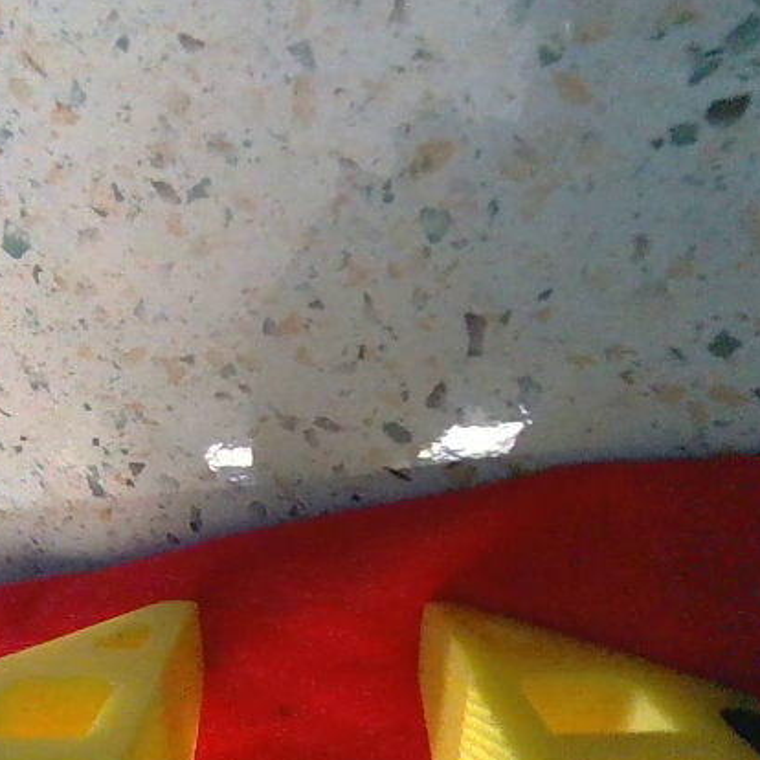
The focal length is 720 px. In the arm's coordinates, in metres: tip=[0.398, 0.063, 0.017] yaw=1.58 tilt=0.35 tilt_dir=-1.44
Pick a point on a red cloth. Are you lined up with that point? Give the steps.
Red cloth: pixel (735, 571)
Where the gripper would land: (310, 635)
Gap right in the picture ≈ 0.042 m
Gap up in the picture ≈ 0.025 m
Picture right, in the arm's axes = (cos(yaw), sin(yaw)) = (cos(1.58), sin(1.58)) = (-0.009, 1.000)
Picture up, in the arm's axes = (-sin(yaw), cos(yaw)) = (-1.000, -0.009)
Move = gap right * picture right + gap up * picture up = 0.042 * (-0.009, 1.000) + 0.025 * (-1.000, -0.009) = (-0.025, 0.042) m
Target = tip + move = (0.398, 0.063) + (-0.025, 0.042) = (0.373, 0.105) m
Length of the move = sqrt((-0.025)^2 + 0.042^2) = 0.049 m
Lined up (within 0.02 m)? 0.049 >= 0.02, so no
